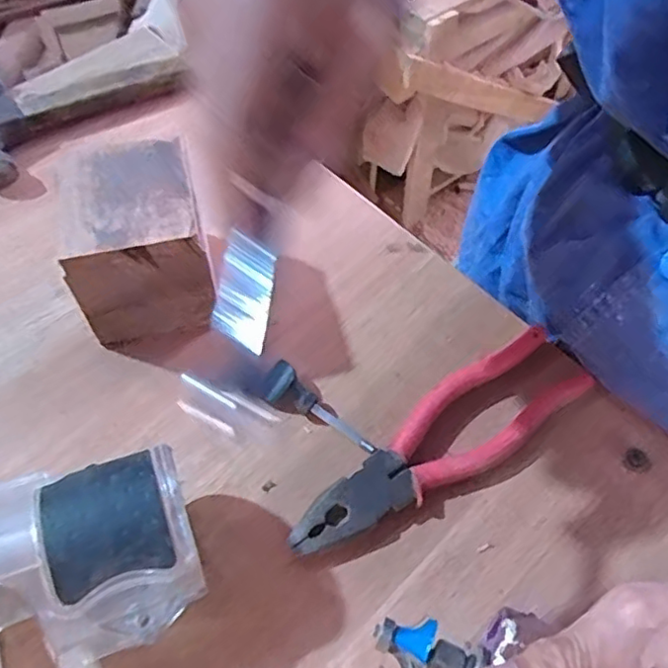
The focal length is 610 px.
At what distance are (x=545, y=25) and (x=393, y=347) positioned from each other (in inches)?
54.88

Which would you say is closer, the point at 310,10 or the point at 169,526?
the point at 310,10

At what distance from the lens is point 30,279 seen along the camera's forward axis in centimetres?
38.9

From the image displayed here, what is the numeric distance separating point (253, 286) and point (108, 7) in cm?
198.5

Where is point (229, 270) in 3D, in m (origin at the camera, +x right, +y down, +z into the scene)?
(-0.034, -0.021, 0.200)

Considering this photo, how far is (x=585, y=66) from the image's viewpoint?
0.902 ft

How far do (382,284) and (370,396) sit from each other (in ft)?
0.275

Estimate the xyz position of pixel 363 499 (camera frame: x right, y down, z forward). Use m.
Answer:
(0.015, 0.085, 0.313)

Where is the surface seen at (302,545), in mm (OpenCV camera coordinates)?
(-15, 105, 301)

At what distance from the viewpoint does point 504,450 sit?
0.330 m

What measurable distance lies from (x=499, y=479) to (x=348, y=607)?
0.106 meters

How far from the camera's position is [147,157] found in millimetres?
337

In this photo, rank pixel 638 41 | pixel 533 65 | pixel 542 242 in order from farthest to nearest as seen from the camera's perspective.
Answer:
pixel 533 65 → pixel 542 242 → pixel 638 41

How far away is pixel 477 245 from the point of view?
0.463m

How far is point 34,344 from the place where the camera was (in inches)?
14.33

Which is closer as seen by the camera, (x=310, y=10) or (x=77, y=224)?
(x=310, y=10)

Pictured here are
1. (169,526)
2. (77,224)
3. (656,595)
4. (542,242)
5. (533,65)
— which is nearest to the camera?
(656,595)

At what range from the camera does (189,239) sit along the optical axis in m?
0.308

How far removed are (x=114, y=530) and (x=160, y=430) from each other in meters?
0.099

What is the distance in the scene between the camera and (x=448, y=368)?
37.0cm

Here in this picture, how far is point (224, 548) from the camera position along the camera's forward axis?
0.308m

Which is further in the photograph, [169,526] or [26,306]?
[26,306]

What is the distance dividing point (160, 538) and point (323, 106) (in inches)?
7.05
